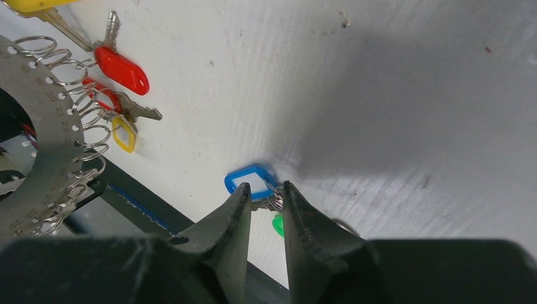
To make space for a caption beside the yellow tag at (125,133), away from the blue tag at (254,174), should the image be padded on the left or right edge?
left
In a horizontally flipped copy of this photo, is the yellow tag at (125,133) to the right or left of the blue tag at (254,174)?
right
